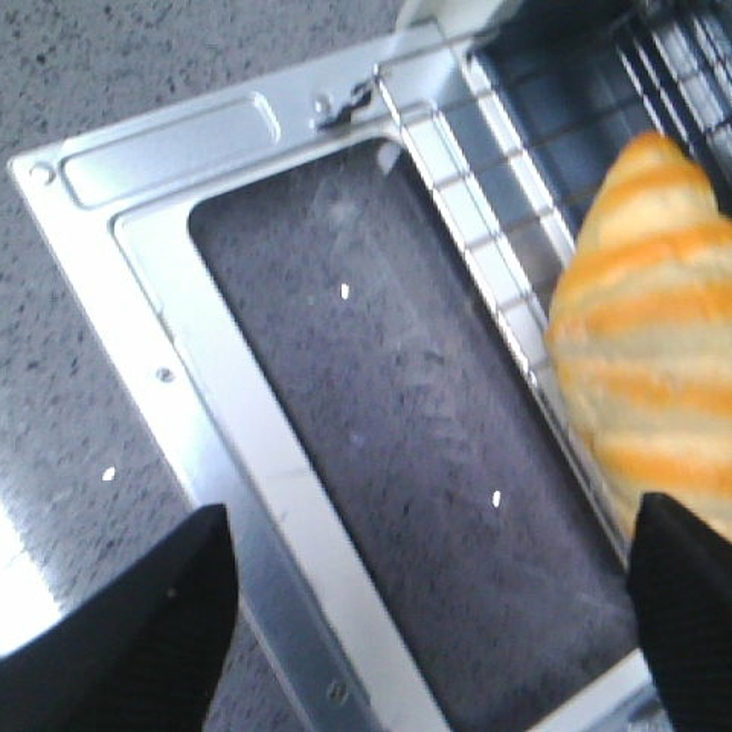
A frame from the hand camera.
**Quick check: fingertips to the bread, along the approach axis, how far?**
4.2 inches

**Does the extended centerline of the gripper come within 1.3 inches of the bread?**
no

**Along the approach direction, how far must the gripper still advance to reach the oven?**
7.9 inches

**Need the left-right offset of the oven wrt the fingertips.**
left: 2.0 inches

